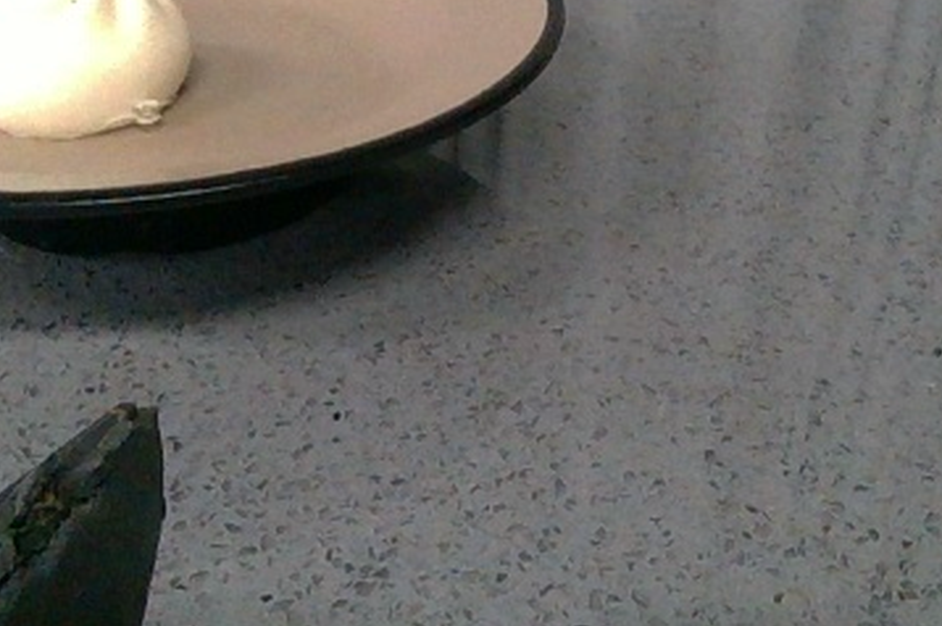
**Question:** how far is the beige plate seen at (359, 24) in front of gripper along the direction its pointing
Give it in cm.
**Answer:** Along the tool axis, the beige plate seen at (359, 24) sits beyond the tool tip by 23.6 centimetres.

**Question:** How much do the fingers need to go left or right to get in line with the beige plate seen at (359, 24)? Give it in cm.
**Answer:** The sideways correction needed to align the end effector with the beige plate seen at (359, 24) is 4.6 centimetres to the left.

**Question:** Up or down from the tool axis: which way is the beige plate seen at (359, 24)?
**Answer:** In gripper coordinates, pointing straight at the beige plate seen at (359, 24) requires the gripper to move down.

